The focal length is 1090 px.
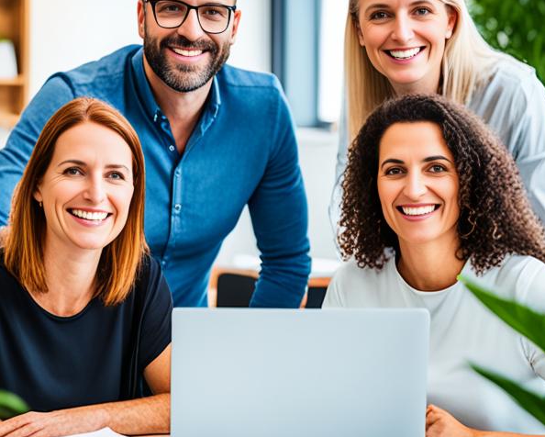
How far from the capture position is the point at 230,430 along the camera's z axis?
1566mm

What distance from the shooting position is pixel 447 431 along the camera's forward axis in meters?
1.67

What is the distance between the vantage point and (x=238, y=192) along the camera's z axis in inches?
103

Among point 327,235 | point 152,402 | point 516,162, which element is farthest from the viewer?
point 327,235

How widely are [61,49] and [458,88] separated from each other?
3443 millimetres

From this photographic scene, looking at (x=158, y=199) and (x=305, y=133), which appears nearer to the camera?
(x=158, y=199)

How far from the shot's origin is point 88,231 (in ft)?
6.26

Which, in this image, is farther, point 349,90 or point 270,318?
point 349,90

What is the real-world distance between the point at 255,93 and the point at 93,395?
3.19ft

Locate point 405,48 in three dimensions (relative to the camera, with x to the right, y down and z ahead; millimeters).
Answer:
(279, -355, 2292)

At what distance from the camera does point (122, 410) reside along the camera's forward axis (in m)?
1.80

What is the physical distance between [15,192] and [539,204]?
1.04 meters

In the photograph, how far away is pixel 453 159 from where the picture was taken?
1928 millimetres

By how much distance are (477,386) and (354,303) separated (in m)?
0.30

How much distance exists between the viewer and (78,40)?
5.41 m

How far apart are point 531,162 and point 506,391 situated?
153 centimetres

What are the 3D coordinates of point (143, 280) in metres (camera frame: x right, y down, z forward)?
(-0.24, 0.12, 2.04)

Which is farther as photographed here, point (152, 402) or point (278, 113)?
point (278, 113)

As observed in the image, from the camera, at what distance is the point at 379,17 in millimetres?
2363

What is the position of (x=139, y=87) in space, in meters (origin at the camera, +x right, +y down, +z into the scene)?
(-0.31, -0.30, 2.50)

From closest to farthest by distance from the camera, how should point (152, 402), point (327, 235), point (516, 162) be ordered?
point (152, 402), point (516, 162), point (327, 235)

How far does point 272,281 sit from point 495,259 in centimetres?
104

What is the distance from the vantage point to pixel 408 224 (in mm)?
1885
